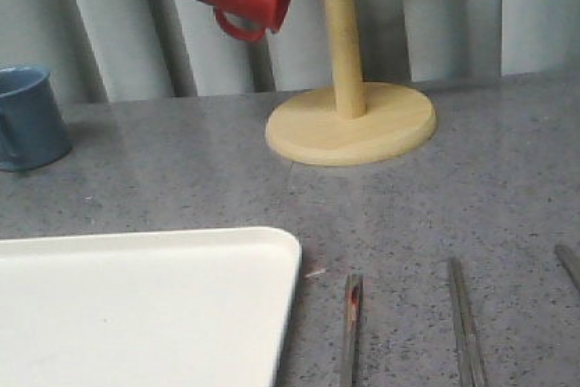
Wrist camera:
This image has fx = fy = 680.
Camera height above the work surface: 250 mm
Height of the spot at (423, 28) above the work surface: 44 mm
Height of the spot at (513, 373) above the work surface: 0 mm
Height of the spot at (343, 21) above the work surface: 87 mm
